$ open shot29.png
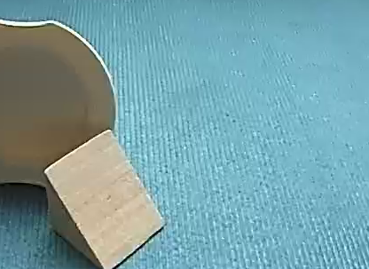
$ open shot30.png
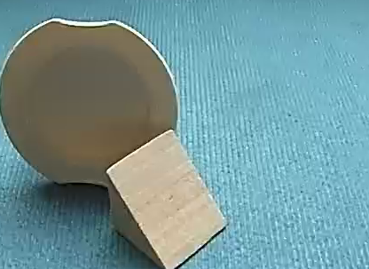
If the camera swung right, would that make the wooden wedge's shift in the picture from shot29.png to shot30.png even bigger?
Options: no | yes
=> no
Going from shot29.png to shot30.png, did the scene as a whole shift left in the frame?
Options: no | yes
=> no
